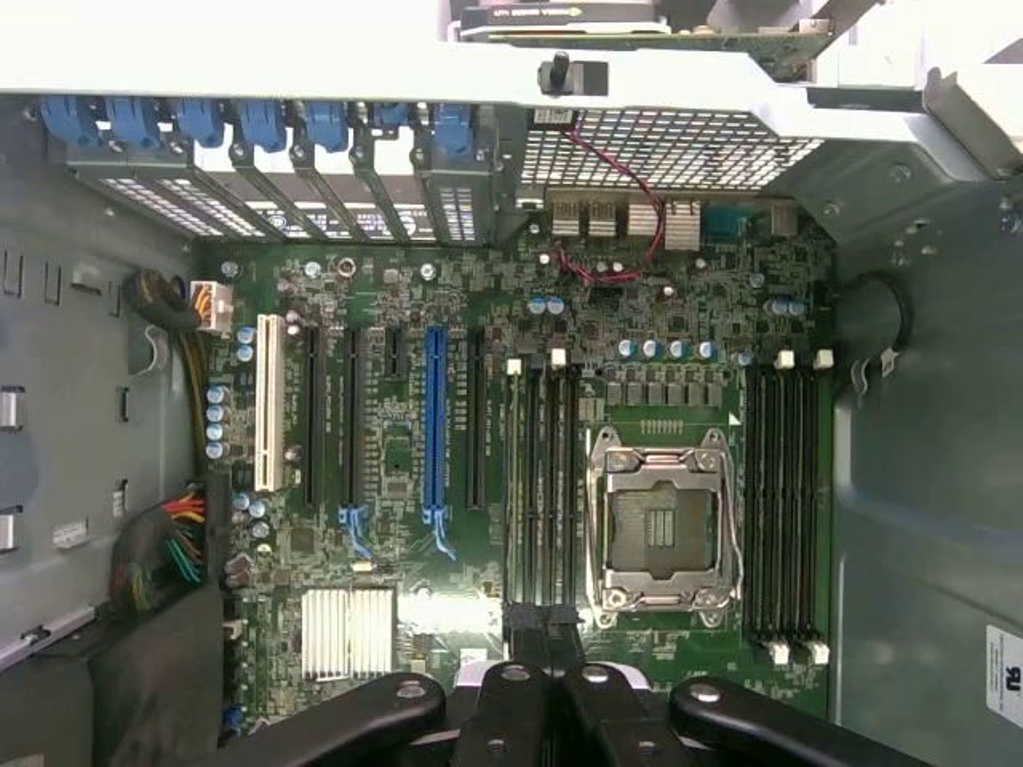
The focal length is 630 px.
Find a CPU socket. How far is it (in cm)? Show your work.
Position in the image: (665, 544)
Edge pixels: (664, 448), (664, 609)
Apparent size = 609 - 448 = 161 px
Real size ≈ 8.3 cm
Distance from the camera = focal length · real size / apparent size = 630 · 8.3 / 161 = 32.5 cm
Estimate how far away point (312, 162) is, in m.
0.215
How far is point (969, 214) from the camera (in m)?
0.224
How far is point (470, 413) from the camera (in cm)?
31.7
